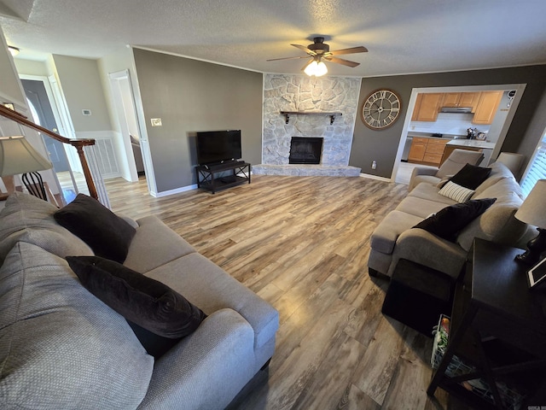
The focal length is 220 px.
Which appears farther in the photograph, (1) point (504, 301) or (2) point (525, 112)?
(2) point (525, 112)

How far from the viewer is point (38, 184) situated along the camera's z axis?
2412 millimetres

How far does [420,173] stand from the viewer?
4078mm

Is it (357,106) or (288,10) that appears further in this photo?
(357,106)

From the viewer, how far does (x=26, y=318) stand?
61 cm

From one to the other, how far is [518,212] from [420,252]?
657 millimetres

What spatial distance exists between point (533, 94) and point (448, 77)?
4.13 ft

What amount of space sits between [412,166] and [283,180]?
4.36m

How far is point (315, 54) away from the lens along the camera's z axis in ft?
8.95

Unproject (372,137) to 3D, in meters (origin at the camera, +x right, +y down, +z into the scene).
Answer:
(2.43, -1.64, 5.39)

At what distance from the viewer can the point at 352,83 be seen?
5.25 m

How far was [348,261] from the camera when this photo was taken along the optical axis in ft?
7.93

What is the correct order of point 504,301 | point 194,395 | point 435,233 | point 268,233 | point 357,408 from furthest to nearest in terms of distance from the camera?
point 268,233 → point 435,233 → point 357,408 → point 504,301 → point 194,395

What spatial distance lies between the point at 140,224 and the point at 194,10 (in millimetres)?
2031

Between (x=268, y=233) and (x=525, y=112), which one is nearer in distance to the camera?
(x=268, y=233)

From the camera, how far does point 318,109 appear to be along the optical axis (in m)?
5.52

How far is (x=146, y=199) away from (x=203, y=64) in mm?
2648

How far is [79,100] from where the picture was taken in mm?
4309

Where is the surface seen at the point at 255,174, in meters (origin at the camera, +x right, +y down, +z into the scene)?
(-0.44, -0.77, 5.59)

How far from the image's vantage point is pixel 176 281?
1382 mm

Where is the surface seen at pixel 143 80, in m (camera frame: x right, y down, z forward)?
(-2.01, -1.94, 3.44)

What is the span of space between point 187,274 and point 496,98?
27.0ft

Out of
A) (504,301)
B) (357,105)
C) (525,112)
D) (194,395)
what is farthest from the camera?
(357,105)
